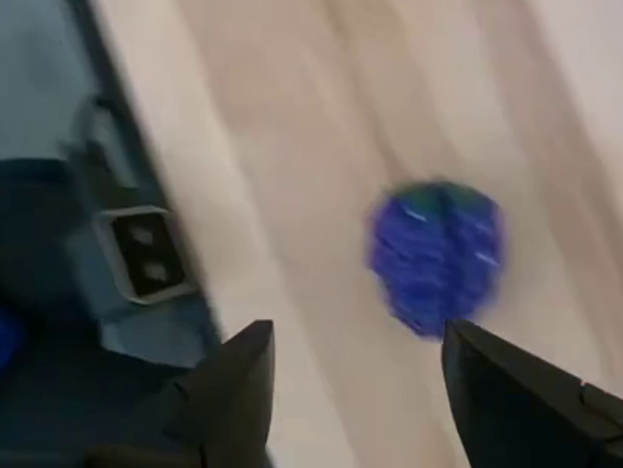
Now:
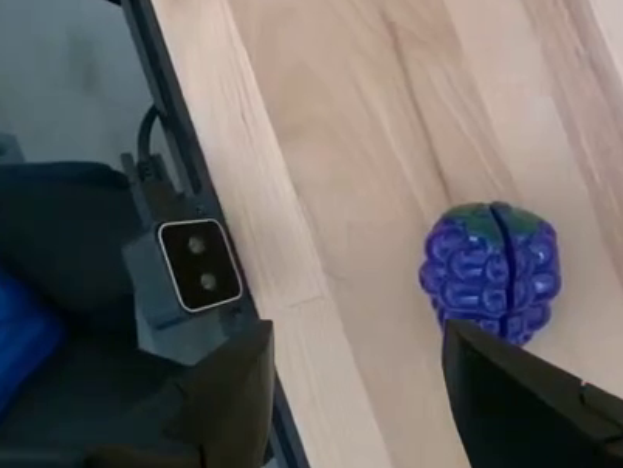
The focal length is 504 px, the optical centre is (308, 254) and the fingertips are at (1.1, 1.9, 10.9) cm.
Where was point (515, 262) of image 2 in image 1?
[462, 240]
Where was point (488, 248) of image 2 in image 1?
[436, 227]
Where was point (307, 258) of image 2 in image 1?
[257, 243]
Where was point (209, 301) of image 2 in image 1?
[155, 290]
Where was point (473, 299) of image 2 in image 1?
[423, 279]
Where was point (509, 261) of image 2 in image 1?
[455, 238]
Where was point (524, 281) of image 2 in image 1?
[471, 258]
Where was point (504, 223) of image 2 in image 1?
[449, 202]
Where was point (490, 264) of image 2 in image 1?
[438, 243]
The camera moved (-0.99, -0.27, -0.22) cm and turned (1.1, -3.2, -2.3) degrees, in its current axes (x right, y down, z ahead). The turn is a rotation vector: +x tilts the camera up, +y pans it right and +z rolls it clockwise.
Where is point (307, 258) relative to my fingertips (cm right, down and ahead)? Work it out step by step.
Match in image 1: (257, 243)
Lens distortion: small
Corrected for the turn = (257, 243) rotated by (-1.1, 3.2, 2.3) degrees = (286, 251)
Shift in x = 286 - 307 = -21 px
Pixels from centre = 286 - 308 = -22 px
Depth = (focal length × move right - pixels from centre × move ahead) / shift = (504 × (-0.99) - (-22) × (-0.22)) / (-21) = (-498.96 - 4.84) / (-21) = -503.8 / (-21) = 24.0 cm
Right of the camera = (x - centre x) × depth / focal length = (307 - 308) × 24.0 / 504 = 0.0 cm
Down from the camera = (y - centre y) × depth / focal length = (258 - 254) × 24.0 / 504 = 0.2 cm
Offset = (right, down, depth) - fingertips = (0.0, 0.2, 24.0) - (1.1, 1.9, 10.9) = (-1.1, -1.7, 13.1) cm
Is that point where the fingertips would close? no
